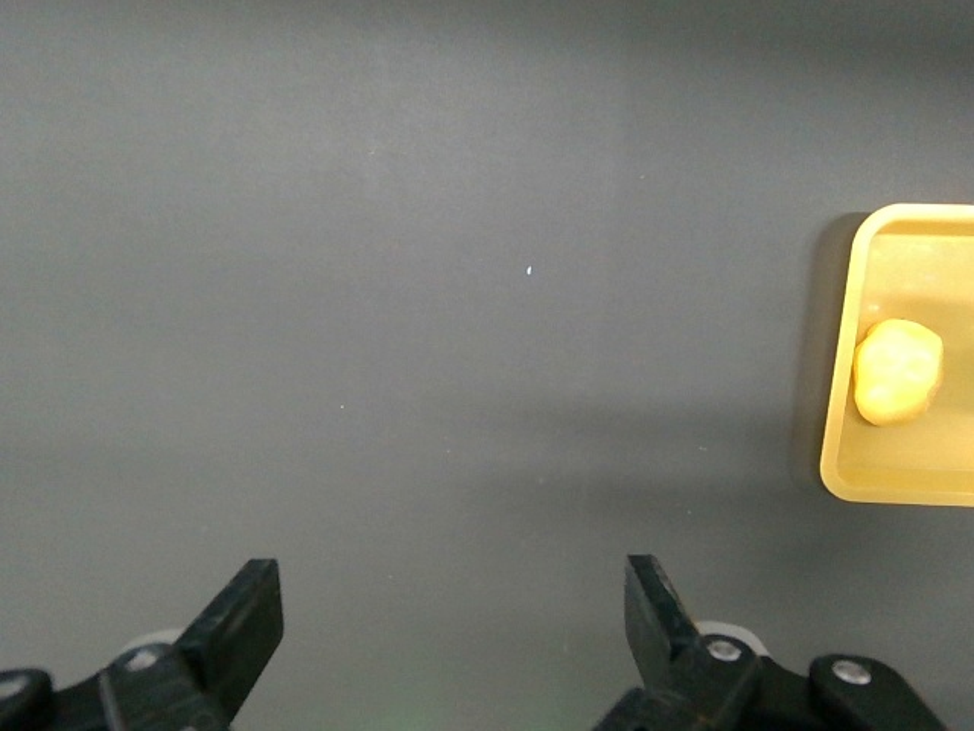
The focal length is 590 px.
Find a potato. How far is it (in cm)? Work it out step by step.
Pixel: (898, 373)
Edge pixels: (892, 424), (901, 320)
Size in the image = √((901 − 892)² + (424 − 320)²) = 104 px
True size ≈ 8.7 cm
Distance from the camera = focal length × true size / size in the image = 590 × 8.7 / 104 = 49.4 cm
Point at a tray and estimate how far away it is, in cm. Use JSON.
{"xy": [848, 459], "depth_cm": 55.3}
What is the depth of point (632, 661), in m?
0.609
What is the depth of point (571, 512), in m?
0.578
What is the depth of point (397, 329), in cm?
54.9
